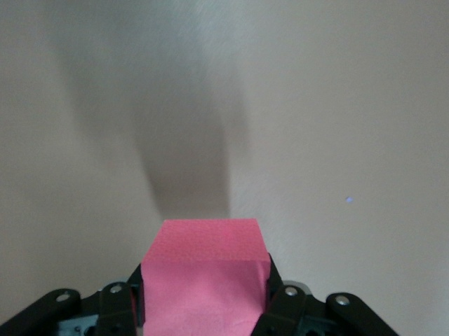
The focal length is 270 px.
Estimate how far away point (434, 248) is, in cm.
27.3
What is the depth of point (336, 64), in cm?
23.8
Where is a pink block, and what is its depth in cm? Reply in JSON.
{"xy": [206, 266], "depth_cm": 12.4}
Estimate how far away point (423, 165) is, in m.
0.26
